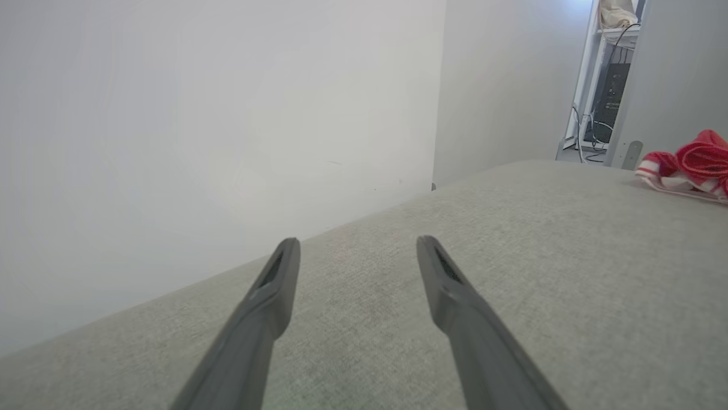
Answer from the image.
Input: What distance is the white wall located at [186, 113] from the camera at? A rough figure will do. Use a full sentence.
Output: From where the picture was taken, the white wall located at [186, 113] is about 306 mm away.
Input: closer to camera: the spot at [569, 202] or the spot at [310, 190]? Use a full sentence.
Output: Between the spot at [569, 202] and the spot at [310, 190], the one that comes first in depth is the spot at [569, 202].
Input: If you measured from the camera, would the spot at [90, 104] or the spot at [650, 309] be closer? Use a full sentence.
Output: Checking the spot at [90, 104] against the spot at [650, 309], the one with less depth is the spot at [650, 309].
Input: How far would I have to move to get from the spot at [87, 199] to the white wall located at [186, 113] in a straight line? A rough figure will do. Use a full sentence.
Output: The vector from the spot at [87, 199] to the white wall located at [186, 113] has a length of 125 mm.
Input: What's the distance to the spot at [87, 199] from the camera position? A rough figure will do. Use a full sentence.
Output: Seen from the camera, the spot at [87, 199] lies at a depth of 267 mm.
